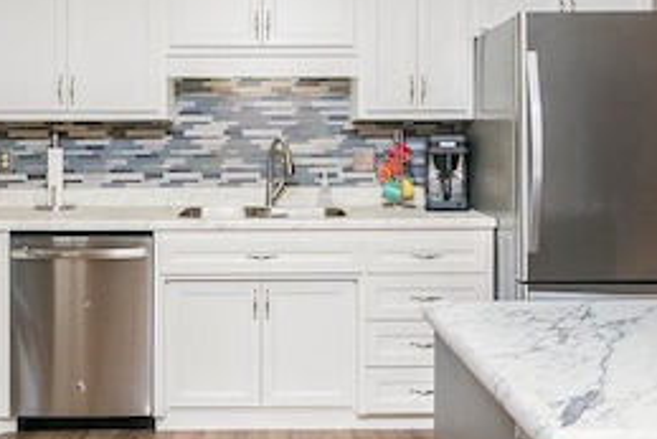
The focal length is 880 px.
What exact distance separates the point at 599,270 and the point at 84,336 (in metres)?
2.16

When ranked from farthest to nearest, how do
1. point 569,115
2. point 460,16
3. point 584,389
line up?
point 460,16, point 569,115, point 584,389

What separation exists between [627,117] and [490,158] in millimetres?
647

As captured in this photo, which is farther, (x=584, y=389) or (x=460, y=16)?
(x=460, y=16)

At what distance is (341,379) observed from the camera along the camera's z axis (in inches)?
153

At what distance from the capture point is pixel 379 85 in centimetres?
426

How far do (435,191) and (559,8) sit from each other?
1.04 meters

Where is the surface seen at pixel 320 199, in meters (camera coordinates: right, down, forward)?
(-0.05, -0.10, 4.48)

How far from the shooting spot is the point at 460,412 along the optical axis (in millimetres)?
1662

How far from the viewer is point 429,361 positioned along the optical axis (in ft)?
12.7

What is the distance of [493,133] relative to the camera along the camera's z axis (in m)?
4.00

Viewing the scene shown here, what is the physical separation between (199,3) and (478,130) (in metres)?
1.46

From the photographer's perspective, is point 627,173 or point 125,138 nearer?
point 627,173

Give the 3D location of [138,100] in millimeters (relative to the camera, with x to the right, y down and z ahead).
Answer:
(-909, -565, 4127)

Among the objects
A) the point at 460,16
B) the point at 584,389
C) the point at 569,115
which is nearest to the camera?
the point at 584,389

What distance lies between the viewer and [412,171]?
4554 millimetres

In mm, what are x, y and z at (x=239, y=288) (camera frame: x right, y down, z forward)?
(-396, 303, 3836)

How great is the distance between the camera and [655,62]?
362cm

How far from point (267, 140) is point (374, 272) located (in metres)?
1.00

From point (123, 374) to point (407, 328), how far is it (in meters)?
1.26

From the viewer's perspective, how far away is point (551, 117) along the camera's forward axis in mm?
3598

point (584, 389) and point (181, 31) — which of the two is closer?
point (584, 389)

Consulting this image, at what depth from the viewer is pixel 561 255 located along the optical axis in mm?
3627
